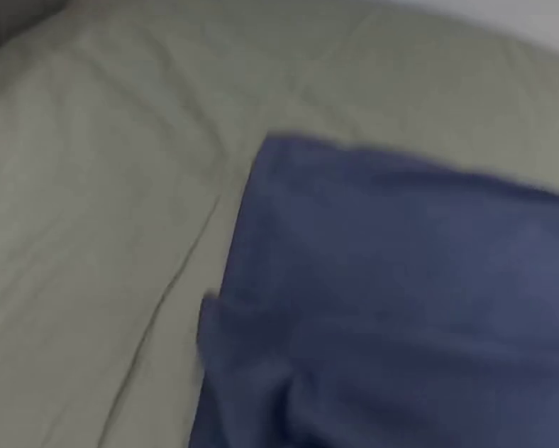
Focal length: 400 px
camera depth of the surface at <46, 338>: 20.3 cm
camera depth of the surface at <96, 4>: 64.8 cm
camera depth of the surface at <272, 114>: 37.1 cm
